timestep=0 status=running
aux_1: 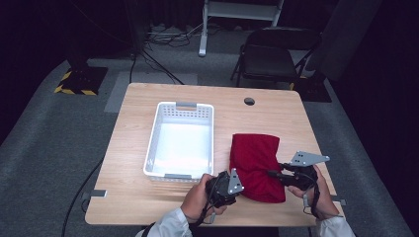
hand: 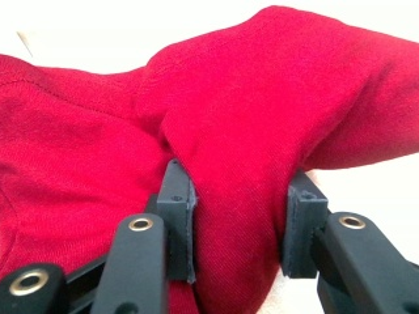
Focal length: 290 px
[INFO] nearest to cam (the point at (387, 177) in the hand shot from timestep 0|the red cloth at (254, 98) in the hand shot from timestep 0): The red cloth at (254, 98) in the hand shot from timestep 0.
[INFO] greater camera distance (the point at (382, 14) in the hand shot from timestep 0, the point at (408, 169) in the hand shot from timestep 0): The point at (382, 14) in the hand shot from timestep 0.
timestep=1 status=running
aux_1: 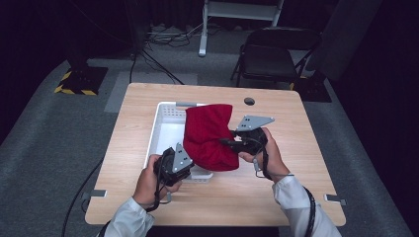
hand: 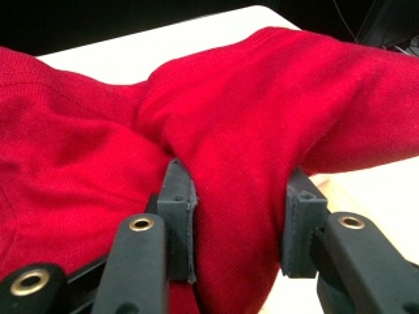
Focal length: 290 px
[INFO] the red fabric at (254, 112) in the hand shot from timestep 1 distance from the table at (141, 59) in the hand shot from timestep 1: 35.9 cm.
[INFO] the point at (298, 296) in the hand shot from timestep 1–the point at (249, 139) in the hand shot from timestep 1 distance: 20.2 cm.
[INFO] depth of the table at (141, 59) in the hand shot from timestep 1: 41.2 cm.
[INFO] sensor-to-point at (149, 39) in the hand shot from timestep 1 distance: 44.6 cm.
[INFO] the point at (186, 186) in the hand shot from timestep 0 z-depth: 8.1 cm.
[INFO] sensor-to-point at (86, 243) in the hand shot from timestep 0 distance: 8.3 cm.
